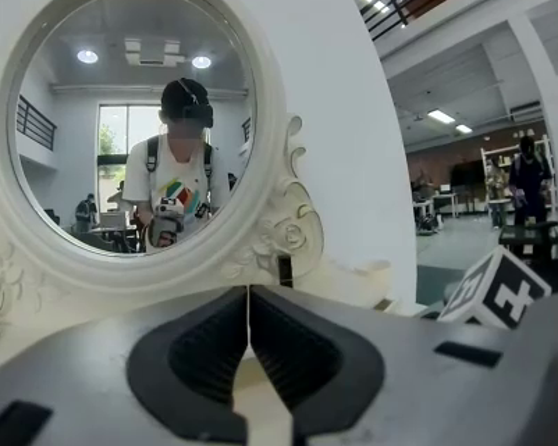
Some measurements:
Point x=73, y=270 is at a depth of 20.7 centimeters.
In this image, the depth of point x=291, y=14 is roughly 39.7 centimeters.
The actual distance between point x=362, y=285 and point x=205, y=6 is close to 65.6 centimeters.
